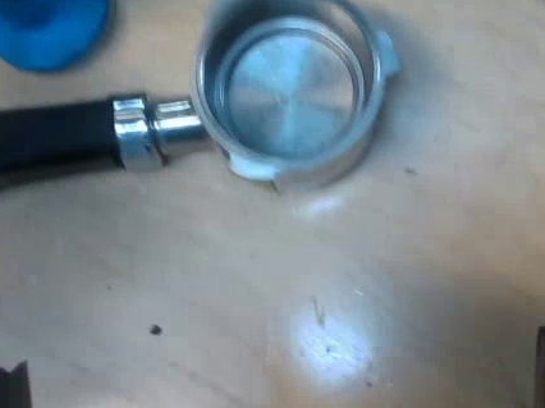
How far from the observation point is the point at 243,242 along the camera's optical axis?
0.273 m

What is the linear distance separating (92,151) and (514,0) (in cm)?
15.2

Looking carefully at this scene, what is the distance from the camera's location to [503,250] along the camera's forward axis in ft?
0.853

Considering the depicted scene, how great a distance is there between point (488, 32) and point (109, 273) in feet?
0.513

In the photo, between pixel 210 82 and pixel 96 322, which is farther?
pixel 96 322

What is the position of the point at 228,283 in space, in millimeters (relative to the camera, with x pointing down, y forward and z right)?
(28, 271, -15)

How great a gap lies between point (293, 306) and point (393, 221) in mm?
45

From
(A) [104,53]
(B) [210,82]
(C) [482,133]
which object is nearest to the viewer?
(B) [210,82]

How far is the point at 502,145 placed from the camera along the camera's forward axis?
26.5cm

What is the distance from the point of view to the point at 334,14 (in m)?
0.247

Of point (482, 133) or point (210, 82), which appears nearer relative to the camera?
point (210, 82)

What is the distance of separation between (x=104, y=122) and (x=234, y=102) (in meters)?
0.044

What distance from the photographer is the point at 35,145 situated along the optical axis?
262 millimetres

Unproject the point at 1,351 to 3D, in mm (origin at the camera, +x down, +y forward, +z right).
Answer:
(53, 279, -97)

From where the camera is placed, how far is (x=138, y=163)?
27.0 cm

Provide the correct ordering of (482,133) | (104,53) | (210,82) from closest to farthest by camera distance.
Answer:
(210,82)
(482,133)
(104,53)

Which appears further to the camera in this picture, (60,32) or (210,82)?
(60,32)

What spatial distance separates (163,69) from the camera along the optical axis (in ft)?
0.944

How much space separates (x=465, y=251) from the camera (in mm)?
262

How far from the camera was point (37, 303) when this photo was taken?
28.1 centimetres

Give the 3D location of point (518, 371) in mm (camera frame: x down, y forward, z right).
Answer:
(54, 253, 79)

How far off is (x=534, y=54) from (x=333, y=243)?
0.305 ft

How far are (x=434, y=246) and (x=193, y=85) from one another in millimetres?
96
